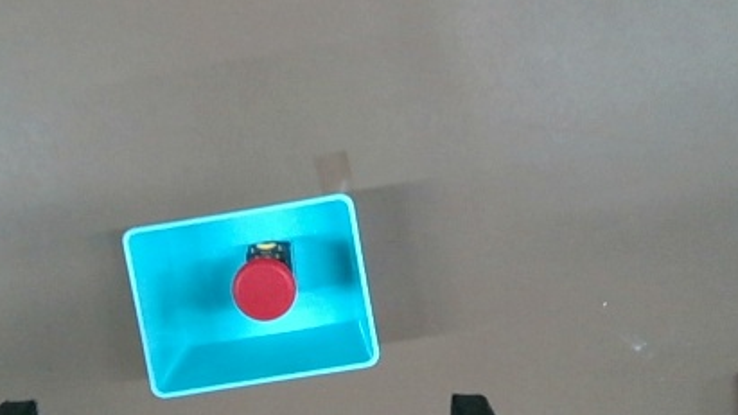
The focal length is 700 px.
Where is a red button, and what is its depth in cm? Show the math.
Location: (261, 288)
Endpoints: (234, 290), (295, 290)
Size in pixels = 295 - 234 = 61 px
Physical size ≈ 3.6 cm
Distance from the camera = focal length × physical size / size in pixels = 700 × 3.6 / 61 = 41.3 cm
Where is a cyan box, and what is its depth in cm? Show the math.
Location: (205, 345)
Endpoints: (237, 212), (265, 380)
Size in pixels = √((265 - 237)² + (380 - 212)²) = 170 px
Physical size ≈ 11.6 cm
Distance from the camera = focal length × physical size / size in pixels = 700 × 11.6 / 170 = 47.8 cm
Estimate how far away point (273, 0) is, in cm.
48.3
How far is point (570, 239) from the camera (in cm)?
48.2
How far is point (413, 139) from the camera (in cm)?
48.4
